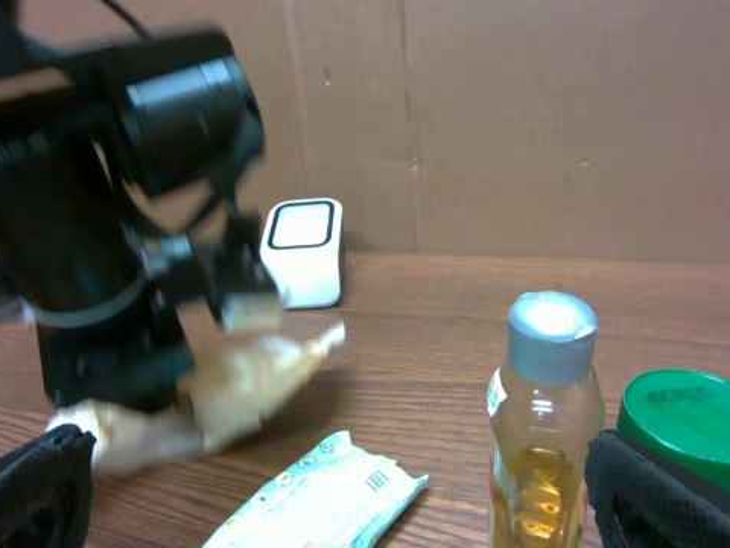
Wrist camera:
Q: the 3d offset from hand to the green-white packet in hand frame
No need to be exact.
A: left by 13 mm, then down by 164 mm, then forward by 127 mm
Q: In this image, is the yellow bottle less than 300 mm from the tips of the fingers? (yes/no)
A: yes
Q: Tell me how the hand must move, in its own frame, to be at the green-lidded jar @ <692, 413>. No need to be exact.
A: right by 162 mm, then down by 87 mm, then forward by 114 mm
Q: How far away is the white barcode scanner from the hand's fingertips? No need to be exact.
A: about 442 mm
